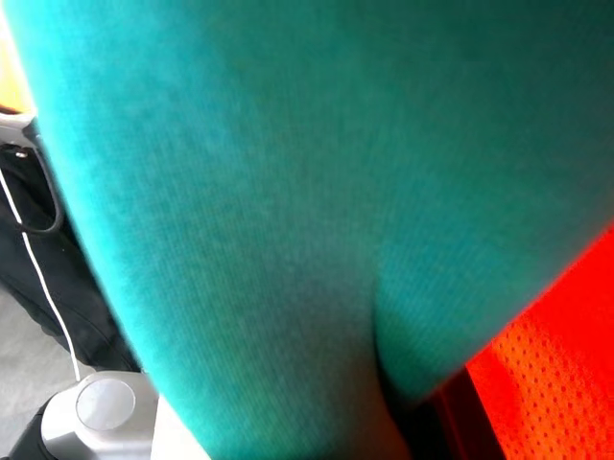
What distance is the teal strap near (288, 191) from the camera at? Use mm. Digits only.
51
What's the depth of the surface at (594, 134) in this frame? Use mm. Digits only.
51
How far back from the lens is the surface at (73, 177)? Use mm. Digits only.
50
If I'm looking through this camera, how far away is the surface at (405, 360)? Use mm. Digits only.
59
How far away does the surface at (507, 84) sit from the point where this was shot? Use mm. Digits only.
49
